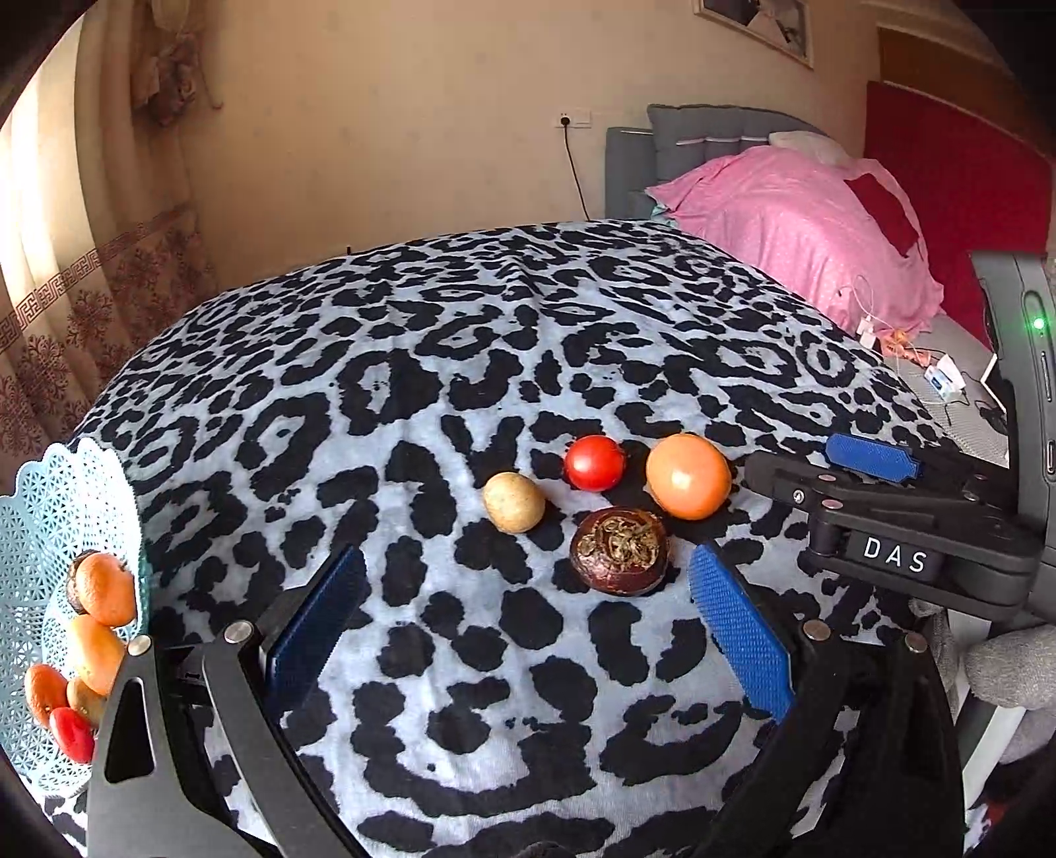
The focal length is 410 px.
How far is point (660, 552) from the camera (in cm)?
15.2
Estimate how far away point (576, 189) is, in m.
1.517
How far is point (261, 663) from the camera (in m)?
0.058
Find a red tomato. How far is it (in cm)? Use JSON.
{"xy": [595, 460], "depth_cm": 18.6}
